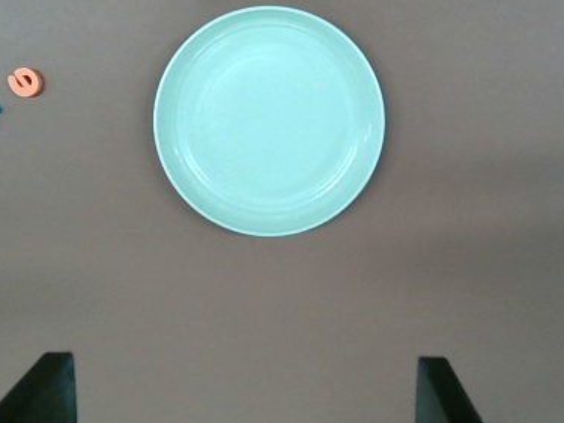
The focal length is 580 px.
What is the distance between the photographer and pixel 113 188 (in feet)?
1.76

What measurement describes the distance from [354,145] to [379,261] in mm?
115

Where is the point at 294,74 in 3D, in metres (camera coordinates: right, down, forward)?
(0.011, -0.121, 0.505)

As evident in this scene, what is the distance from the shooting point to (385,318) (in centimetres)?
56.6

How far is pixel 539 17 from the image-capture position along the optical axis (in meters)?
0.49

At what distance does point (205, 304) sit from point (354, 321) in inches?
5.62

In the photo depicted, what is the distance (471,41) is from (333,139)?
150mm

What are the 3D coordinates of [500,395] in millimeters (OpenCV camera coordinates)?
(214, 179, 584)

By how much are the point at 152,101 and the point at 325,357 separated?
0.29 m

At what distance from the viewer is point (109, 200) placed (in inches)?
21.27

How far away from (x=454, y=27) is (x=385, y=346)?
30.5cm

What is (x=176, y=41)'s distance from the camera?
503 millimetres

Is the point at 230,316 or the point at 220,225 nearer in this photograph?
the point at 220,225

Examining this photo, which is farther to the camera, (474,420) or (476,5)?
(476,5)

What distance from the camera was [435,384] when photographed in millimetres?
135

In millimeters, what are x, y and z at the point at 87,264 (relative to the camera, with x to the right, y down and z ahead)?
(-182, 49, 556)

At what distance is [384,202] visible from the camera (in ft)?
1.76

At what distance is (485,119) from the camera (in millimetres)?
518

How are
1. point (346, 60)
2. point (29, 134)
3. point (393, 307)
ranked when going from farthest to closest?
point (393, 307), point (29, 134), point (346, 60)

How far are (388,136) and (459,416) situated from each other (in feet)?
1.38

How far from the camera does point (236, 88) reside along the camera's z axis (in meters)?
0.51

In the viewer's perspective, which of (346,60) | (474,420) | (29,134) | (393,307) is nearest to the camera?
(474,420)

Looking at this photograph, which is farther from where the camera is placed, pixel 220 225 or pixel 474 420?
pixel 220 225
